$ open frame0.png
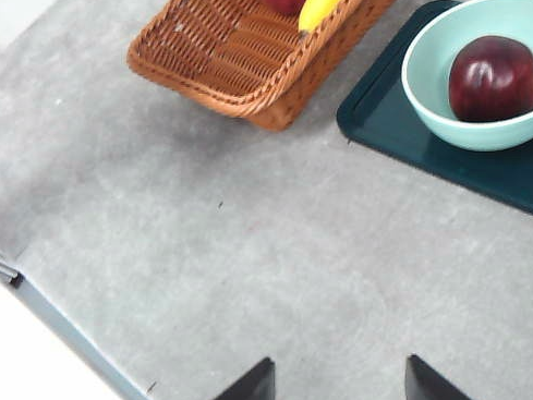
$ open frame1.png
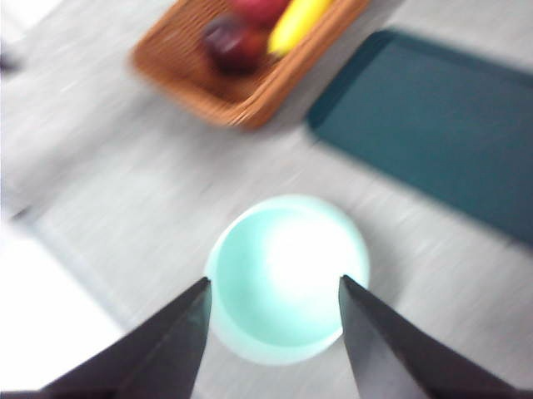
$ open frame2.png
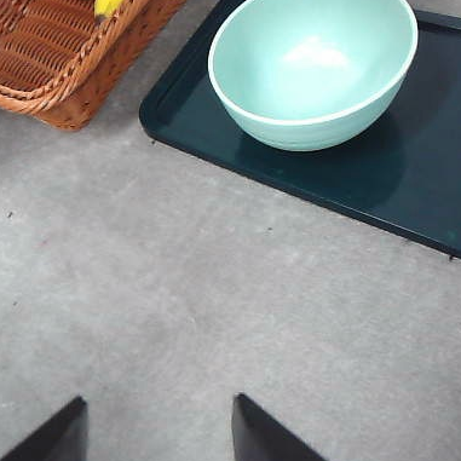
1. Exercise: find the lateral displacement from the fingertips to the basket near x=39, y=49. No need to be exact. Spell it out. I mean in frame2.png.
Left: four inches
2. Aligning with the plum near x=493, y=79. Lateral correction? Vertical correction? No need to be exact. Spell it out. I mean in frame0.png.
Right: four inches, then up: two inches
